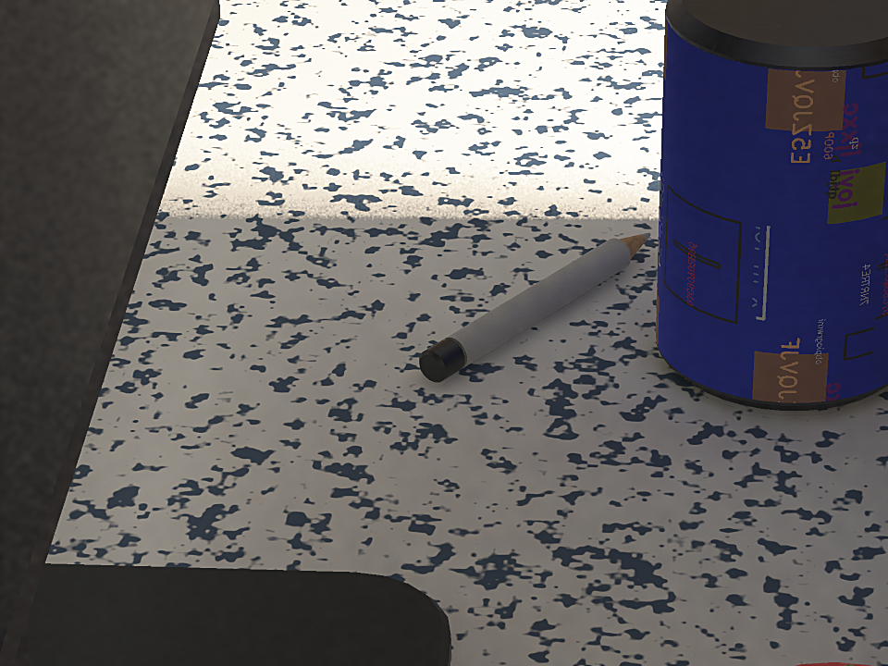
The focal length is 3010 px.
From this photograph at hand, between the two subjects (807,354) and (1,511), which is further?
(807,354)

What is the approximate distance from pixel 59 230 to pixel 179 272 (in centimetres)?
27.0

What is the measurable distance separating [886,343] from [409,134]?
0.221 m

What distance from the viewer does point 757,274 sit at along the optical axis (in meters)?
0.812

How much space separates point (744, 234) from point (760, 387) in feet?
0.153

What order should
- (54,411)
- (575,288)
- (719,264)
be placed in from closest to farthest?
(54,411)
(719,264)
(575,288)

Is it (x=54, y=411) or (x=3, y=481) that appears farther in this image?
(x=54, y=411)

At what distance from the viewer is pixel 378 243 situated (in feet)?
3.035

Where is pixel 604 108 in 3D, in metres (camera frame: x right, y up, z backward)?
(0.054, 0.075, -1.010)

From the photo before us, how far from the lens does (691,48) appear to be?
0.796m

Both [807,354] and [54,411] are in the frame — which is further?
[807,354]

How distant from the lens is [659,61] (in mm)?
1043

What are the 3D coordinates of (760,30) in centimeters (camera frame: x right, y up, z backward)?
(8.3, 7.9, -79.1)

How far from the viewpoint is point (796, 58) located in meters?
0.781

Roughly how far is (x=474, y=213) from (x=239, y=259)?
78 millimetres

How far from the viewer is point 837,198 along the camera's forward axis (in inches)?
31.46

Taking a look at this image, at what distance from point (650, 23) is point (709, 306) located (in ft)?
0.877

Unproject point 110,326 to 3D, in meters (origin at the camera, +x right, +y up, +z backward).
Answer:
(-0.079, 0.001, -0.710)

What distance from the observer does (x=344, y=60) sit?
41.17 inches

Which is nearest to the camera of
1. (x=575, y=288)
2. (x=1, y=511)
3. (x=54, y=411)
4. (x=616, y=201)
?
(x=1, y=511)

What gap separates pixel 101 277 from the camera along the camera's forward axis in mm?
693

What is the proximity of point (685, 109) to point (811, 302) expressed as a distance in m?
0.062

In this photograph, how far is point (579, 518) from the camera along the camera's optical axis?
0.788 meters
